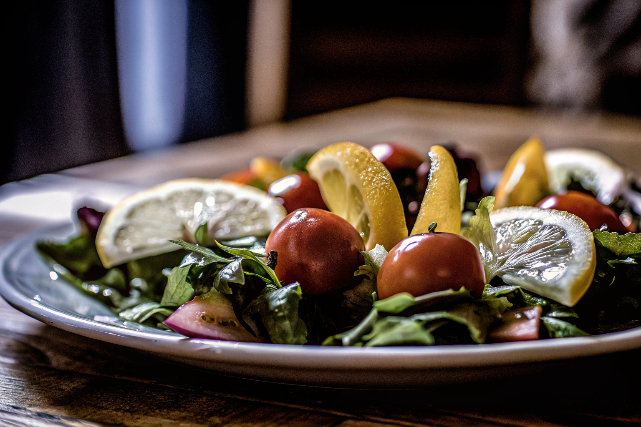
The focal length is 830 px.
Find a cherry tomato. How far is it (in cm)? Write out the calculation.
Pixel: (431, 265)
Edge pixels: (379, 271), (481, 262)
Apparent span = √((481 - 379)² + (271 - 262)²) = 102 px
Real span ≈ 2.7 cm
Depth = focal length · real span / apparent span = 830 · 2.7 / 102 = 22.0 cm
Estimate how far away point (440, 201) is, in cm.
24.3
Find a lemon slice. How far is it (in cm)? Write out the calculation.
Pixel: (184, 217)
Edge pixels: (97, 235), (276, 201)
Apparent span = √((276 - 97)² + (235 - 201)²) = 182 px
Real span ≈ 6.5 cm
Depth = focal length · real span / apparent span = 830 · 6.5 / 182 = 29.6 cm
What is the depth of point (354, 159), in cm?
26.1
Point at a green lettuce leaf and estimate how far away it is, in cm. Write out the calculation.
Pixel: (420, 322)
Edge pixels: (322, 342), (511, 305)
Apparent span = √((511 - 322)² + (342 - 305)²) = 193 px
Real span ≈ 4.7 cm
Depth = focal length · real span / apparent span = 830 · 4.7 / 193 = 20.2 cm
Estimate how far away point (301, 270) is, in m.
0.23
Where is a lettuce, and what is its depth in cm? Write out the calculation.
Pixel: (484, 237)
Edge pixels: (481, 199), (489, 282)
Apparent span = √((489 - 481)² + (282 - 199)²) = 83 px
Real span ≈ 2.4 cm
Depth = focal length · real span / apparent span = 830 · 2.4 / 83 = 24.0 cm
